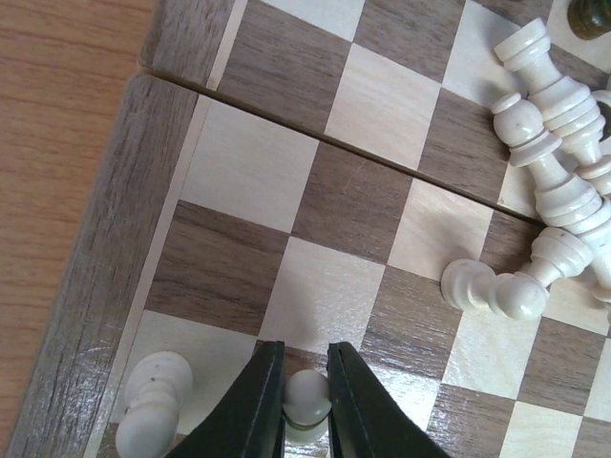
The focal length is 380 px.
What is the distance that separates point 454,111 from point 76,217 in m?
0.121

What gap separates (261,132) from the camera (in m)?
0.100

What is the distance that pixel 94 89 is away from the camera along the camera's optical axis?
113 millimetres

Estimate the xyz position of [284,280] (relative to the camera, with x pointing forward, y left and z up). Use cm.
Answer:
(10.3, 0.5, -1.4)

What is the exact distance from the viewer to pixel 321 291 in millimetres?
106

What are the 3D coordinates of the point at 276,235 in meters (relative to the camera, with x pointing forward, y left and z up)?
(0.102, 0.007, -0.001)

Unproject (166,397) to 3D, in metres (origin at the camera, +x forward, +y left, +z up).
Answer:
(0.080, 0.029, -0.036)

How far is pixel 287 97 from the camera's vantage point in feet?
0.334

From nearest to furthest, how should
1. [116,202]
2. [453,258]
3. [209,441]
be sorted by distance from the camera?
[209,441] → [116,202] → [453,258]

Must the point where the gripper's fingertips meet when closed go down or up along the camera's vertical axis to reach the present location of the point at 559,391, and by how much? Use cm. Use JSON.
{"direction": "down", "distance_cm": 2.2}

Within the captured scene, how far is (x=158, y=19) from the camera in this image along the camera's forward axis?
9.4cm

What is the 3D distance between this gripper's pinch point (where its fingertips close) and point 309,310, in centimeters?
1.6

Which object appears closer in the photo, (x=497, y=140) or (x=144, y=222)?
(x=144, y=222)

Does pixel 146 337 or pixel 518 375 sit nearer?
pixel 146 337

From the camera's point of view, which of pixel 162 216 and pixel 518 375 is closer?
pixel 162 216

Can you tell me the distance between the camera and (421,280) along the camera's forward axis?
0.114 metres

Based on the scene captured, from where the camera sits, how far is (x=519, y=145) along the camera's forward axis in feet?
0.364

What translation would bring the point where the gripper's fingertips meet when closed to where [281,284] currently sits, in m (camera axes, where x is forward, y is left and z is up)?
(0.008, 0.007, 0.020)

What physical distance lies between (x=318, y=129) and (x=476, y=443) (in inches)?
4.46

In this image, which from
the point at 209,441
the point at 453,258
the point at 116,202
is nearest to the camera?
the point at 209,441

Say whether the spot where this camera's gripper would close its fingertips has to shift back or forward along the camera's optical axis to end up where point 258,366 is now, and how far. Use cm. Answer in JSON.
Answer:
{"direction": "back", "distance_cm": 1.8}

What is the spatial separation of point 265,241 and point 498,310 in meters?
0.064

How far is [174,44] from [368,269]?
8.0 cm

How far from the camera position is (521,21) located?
120 millimetres

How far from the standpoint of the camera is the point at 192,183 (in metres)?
0.096

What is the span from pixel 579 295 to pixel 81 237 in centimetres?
15.7

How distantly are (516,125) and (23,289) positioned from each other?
15.4 centimetres
